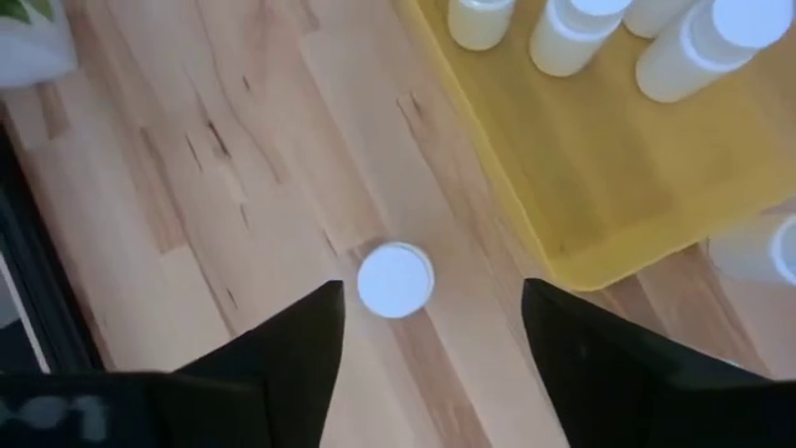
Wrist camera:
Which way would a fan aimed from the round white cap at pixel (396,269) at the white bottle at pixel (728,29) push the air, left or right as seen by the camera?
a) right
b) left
a

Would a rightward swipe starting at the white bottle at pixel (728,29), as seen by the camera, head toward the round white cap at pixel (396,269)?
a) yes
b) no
b

